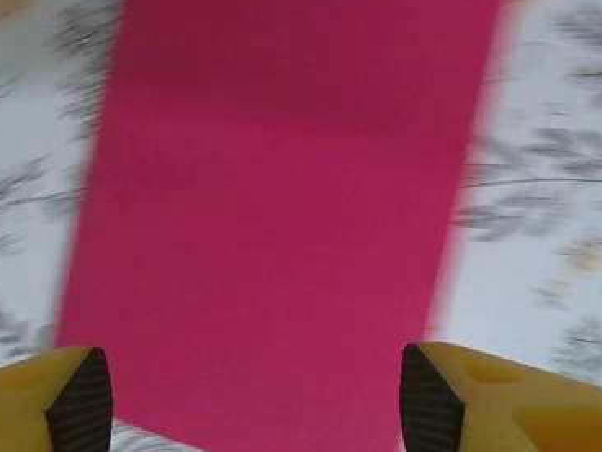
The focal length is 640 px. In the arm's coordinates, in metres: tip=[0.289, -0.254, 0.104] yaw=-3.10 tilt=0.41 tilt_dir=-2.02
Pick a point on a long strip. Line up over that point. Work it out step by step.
Long strip: at (311, 72)
Going straight down, the gripper lands at: (194, 241)
Gap right in the picture ≈ 0.032 m
Gap up in the picture ≈ 0.044 m
Picture right, in the arm's axes = (cos(yaw), sin(yaw)) = (cos(-3.10), sin(-3.10)) = (-0.999, -0.042)
Picture up, in the arm's axes = (-sin(yaw), cos(yaw)) = (0.042, -0.999)
Move = gap right * picture right + gap up * picture up = 0.032 * (-0.999, -0.042) + 0.044 * (0.042, -0.999) = (-0.030, -0.045) m
Goal = tip + move = (0.289, -0.254) + (-0.030, -0.045) = (0.259, -0.299) m
Length of the move = sqrt((-0.030)^2 + (-0.045)^2) = 0.054 m
Already lined up (within 0.02 m)? 0.054 >= 0.02, so no
